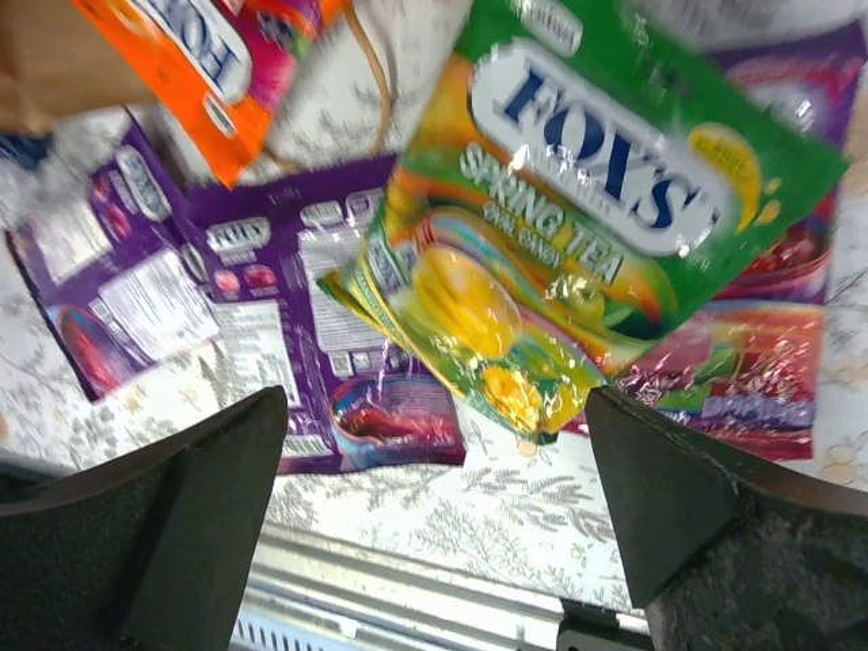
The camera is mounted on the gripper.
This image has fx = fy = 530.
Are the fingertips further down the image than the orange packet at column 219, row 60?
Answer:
yes
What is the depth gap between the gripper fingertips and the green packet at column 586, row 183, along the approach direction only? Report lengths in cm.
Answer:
around 8.1 centimeters
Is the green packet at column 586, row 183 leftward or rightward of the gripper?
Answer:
right
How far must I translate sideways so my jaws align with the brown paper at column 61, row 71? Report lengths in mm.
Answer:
left by 202 millimeters
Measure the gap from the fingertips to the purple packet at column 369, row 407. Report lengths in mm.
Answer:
around 140 millimeters
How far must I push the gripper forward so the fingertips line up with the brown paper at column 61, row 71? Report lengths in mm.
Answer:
around 205 millimeters
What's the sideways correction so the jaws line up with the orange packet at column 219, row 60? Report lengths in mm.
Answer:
left by 107 millimeters
